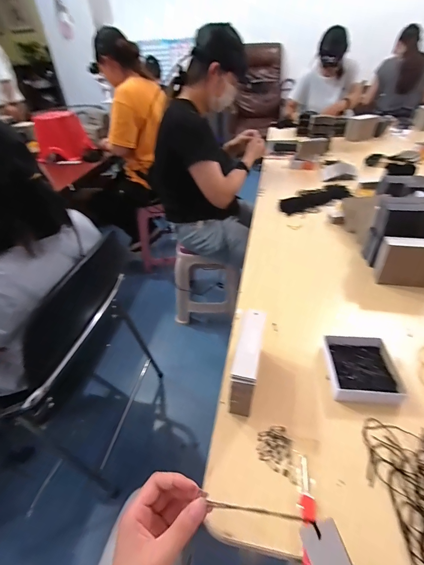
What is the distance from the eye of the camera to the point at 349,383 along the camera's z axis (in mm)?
441

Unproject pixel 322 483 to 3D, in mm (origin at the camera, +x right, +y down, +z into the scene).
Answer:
(135, 245, 346)

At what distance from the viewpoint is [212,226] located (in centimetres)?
113.7

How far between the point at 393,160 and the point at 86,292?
4.291ft

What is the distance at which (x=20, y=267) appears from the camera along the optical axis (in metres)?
0.546

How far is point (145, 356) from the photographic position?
1.223m

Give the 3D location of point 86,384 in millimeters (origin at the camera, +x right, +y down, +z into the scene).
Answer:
(-537, 438, 1222)

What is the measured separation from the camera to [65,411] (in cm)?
116.2

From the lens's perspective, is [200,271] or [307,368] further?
[200,271]

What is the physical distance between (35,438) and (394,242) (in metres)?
1.333

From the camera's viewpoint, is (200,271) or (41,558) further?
(200,271)

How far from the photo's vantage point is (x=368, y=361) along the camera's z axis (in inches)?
18.68

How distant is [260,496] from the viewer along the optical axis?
34.1 cm

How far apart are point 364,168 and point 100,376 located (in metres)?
1.401

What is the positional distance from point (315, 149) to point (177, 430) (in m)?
1.344

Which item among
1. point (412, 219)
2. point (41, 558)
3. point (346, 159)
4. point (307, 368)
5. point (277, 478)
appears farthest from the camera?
point (346, 159)

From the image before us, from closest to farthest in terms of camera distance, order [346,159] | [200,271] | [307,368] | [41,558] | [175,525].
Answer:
[175,525]
[307,368]
[41,558]
[346,159]
[200,271]

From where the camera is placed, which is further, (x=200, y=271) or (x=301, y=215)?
(x=200, y=271)

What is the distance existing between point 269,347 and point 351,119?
144.7cm

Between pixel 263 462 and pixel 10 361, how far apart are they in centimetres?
66.6

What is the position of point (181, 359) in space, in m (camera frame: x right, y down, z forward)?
(-0.132, 0.337, 1.242)

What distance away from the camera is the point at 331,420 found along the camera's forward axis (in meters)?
0.402

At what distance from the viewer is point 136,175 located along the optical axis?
1557mm
